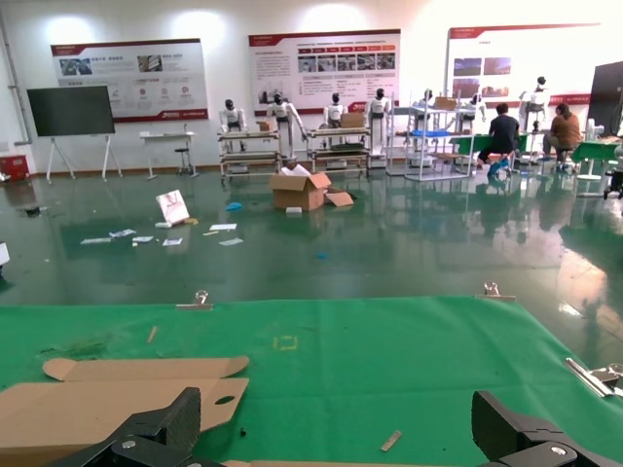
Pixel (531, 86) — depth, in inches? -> 234.0
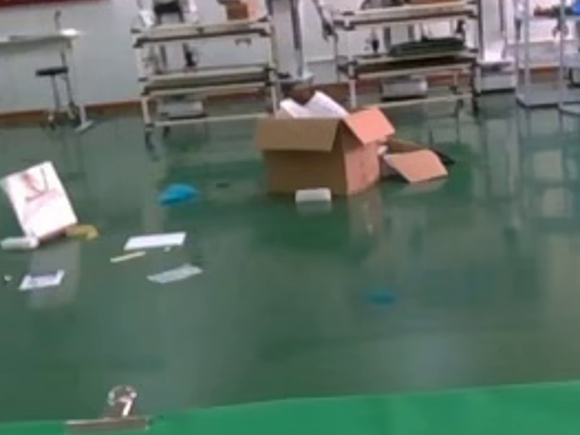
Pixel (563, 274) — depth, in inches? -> 126.3
